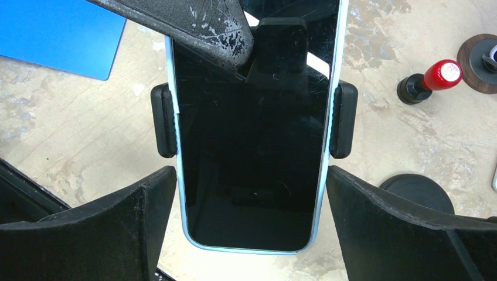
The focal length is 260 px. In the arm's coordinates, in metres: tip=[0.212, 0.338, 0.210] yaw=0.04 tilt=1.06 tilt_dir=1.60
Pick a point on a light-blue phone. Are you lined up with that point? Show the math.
Light-blue phone: pixel (252, 146)
Spot straight below the gripper: (250, 170)
Error right in the picture ~ 0.001 m
Error up in the picture ~ 0.011 m
Picture right, in the arm's axes = (cos(yaw), sin(yaw)) = (cos(0.04), sin(0.04)) = (0.999, 0.040)
Picture up, in the arm's axes = (-sin(yaw), cos(yaw)) = (-0.040, 0.999)
Move = error right * picture right + error up * picture up = 0.001 * (0.999, 0.040) + 0.011 * (-0.040, 0.999) = (0.001, 0.011) m
Goal = tip + move = (0.212, 0.338) + (0.001, 0.011) = (0.213, 0.349) m
Distance to move = sqrt(0.001**2 + 0.011**2) = 0.011 m
Lined up (within 0.02 m)? 0.011 < 0.02, so yes
